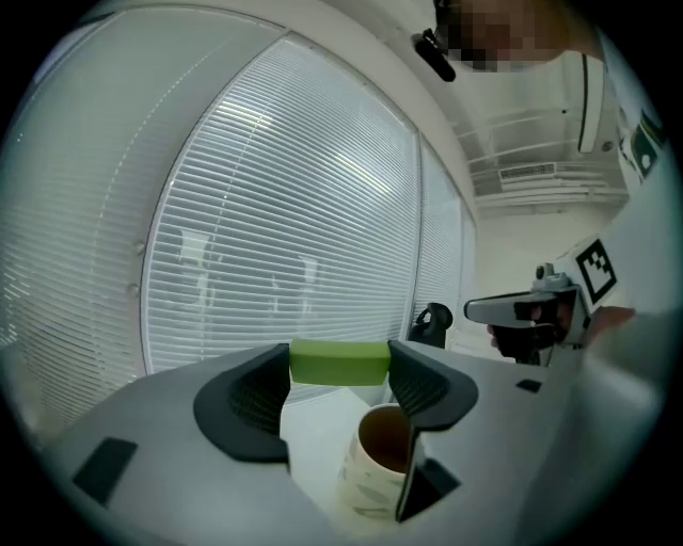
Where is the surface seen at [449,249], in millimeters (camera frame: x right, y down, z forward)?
(970, -190, 1271)

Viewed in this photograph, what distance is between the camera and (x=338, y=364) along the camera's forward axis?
8.0 cm

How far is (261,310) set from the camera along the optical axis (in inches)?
16.07

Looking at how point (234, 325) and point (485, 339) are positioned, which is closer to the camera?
point (234, 325)

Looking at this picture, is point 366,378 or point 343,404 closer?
point 366,378

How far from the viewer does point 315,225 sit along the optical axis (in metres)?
0.498

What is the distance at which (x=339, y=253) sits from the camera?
1.843ft

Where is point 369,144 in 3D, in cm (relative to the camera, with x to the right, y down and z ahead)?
(13.4, -59.2, 63.6)

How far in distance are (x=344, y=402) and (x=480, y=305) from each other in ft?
1.894

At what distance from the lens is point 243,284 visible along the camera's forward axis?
1.238ft

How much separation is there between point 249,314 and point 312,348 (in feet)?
1.270

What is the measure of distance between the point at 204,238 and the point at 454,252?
5.759ft

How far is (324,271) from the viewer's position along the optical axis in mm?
528

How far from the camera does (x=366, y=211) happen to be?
0.631 meters

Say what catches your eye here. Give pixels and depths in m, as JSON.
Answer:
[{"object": "green block", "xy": [338, 359], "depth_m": 0.079}]

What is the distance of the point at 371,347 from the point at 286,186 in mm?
488

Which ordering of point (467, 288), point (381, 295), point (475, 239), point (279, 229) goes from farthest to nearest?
point (475, 239)
point (467, 288)
point (381, 295)
point (279, 229)

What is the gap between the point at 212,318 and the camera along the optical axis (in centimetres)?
32.9
